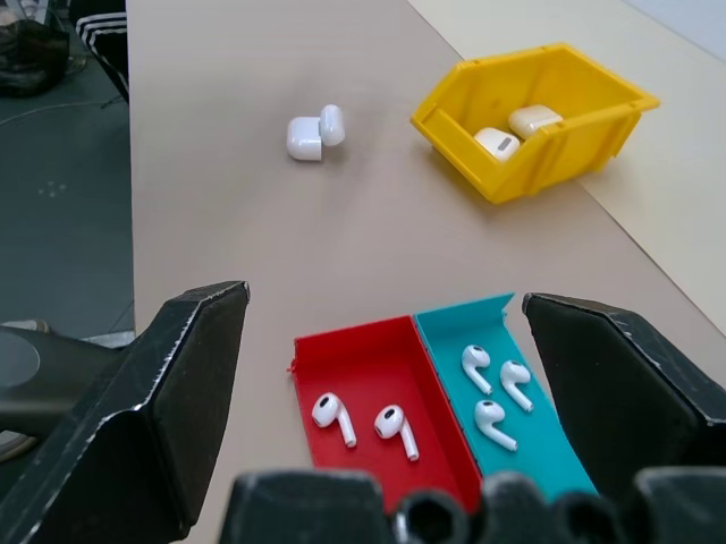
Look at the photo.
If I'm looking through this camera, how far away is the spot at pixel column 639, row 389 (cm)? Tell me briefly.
Close to 6.6cm.
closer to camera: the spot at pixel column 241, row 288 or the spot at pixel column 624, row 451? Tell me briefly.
The spot at pixel column 624, row 451 is closer.
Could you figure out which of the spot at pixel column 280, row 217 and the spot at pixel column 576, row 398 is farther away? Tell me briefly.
That's the spot at pixel column 280, row 217.
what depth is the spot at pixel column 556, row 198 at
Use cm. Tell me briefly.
Around 39.7cm.
